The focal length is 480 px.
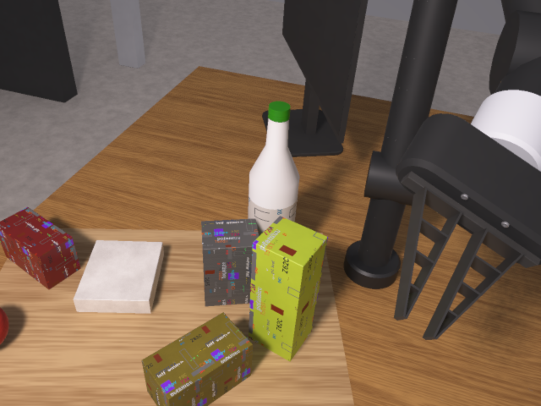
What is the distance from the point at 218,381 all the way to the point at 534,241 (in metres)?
0.427

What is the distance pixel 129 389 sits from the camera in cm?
64.2

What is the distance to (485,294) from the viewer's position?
0.812m

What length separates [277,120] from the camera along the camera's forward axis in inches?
25.73

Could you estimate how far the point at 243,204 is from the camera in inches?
38.12

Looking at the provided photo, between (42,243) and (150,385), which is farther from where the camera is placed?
(42,243)

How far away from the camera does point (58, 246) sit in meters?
0.746

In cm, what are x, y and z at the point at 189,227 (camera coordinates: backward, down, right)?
(-90.5, 4.5, -15.2)

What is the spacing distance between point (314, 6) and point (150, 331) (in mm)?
714

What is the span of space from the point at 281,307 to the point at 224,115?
73.6 centimetres

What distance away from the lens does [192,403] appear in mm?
598

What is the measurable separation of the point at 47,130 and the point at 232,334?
8.011 ft

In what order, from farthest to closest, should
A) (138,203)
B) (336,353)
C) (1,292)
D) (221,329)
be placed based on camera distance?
(138,203), (1,292), (336,353), (221,329)

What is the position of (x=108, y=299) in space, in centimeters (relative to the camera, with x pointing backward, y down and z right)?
(-72.1, 14.5, -24.3)

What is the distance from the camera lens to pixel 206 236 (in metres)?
0.702

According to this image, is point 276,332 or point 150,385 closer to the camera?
point 150,385

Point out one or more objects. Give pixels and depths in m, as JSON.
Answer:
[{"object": "box", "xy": [285, 286], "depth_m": 0.605}]

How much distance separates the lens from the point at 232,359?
60.8 cm
